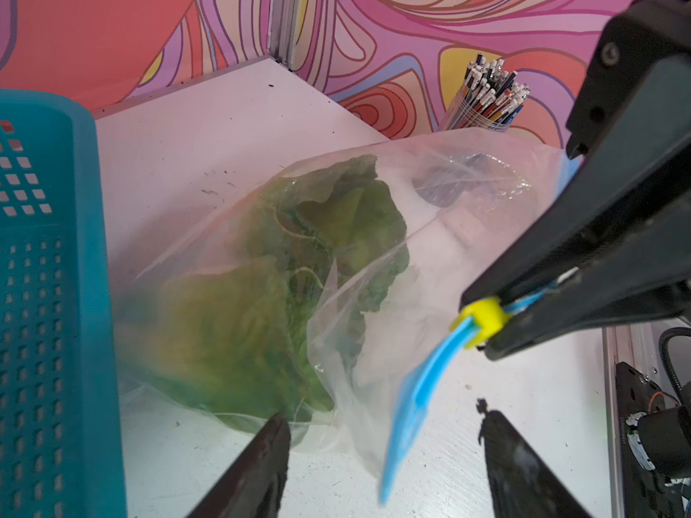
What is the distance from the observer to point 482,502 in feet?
0.928

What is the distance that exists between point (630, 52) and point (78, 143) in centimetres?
32.6

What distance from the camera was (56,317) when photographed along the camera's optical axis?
0.936 ft

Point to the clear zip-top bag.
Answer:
(440, 247)

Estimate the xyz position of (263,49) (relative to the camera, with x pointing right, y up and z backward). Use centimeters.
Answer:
(-15.3, 38.0, -63.3)

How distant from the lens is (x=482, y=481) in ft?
0.961

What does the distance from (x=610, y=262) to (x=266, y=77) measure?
1.988 feet

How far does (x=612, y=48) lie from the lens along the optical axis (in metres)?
0.094

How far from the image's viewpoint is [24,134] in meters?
0.275

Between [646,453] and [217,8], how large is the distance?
0.802 meters

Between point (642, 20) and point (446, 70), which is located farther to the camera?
point (446, 70)

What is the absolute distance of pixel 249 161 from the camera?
44.4 centimetres

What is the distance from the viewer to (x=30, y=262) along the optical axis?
305mm

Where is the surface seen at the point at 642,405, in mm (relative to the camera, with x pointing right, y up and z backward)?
(394, -183, -377)

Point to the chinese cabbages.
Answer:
[273, 286]

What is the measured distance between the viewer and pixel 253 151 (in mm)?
455

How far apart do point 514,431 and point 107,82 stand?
55.5 cm

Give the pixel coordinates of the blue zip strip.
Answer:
(414, 391)

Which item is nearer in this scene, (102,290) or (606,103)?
(606,103)

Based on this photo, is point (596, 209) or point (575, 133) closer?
point (596, 209)
